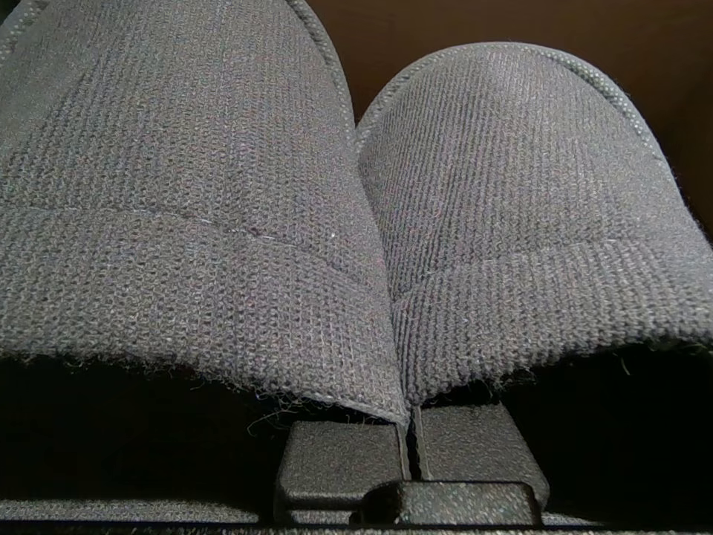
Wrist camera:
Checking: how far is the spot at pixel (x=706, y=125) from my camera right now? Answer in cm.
112.1 cm
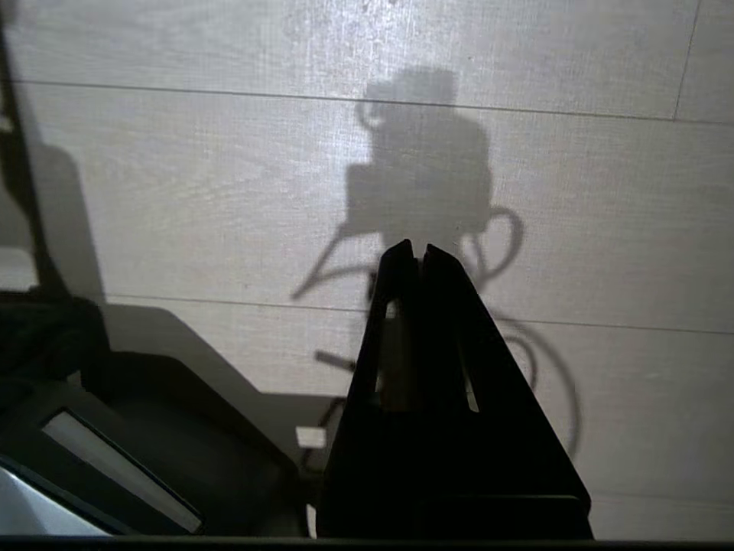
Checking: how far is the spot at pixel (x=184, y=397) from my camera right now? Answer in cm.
52.1 cm
